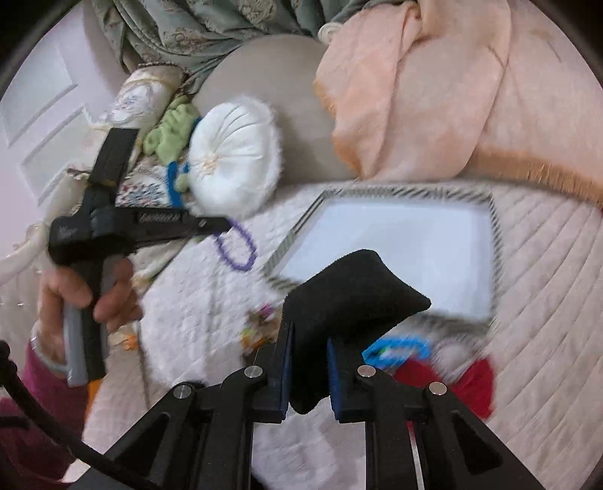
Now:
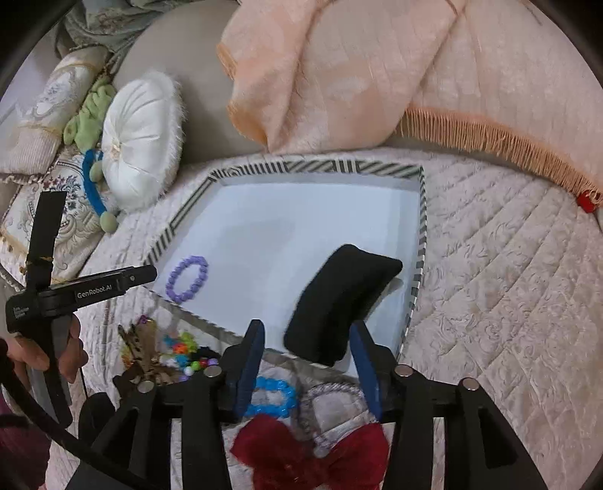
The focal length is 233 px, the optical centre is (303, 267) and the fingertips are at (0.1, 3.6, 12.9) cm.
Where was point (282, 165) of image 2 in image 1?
[386, 191]
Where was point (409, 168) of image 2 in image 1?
[483, 194]
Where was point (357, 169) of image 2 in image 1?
[445, 196]
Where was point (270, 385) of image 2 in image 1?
[409, 342]
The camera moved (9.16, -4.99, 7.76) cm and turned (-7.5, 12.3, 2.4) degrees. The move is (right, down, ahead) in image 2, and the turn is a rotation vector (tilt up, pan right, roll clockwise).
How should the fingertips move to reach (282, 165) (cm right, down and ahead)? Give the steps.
Same point in image 1: (386, 191)
Lens distortion: too large to triangulate
Depth ≈ 30.4 cm
Right of the camera ≈ -2.9 cm
Down from the camera ≈ -14.3 cm
Offset = (right, down, depth) − fingertips = (-2.9, -14.3, 30.4) − (0.1, 3.6, 12.9) = (-3.0, -17.9, 17.5) cm
Between the fingers? no
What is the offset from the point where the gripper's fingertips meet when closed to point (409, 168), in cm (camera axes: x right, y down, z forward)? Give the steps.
Same point in image 1: (483, 194)
Lens distortion: too large to triangulate
Depth ≈ 23.0 cm
Right of the camera ≈ 12.2 cm
Down from the camera ≈ -11.4 cm
Offset = (right, down, depth) − fingertips = (12.2, -11.4, 23.0) − (0.1, 3.6, 12.9) = (12.1, -15.0, 10.1) cm
Between the fingers? no
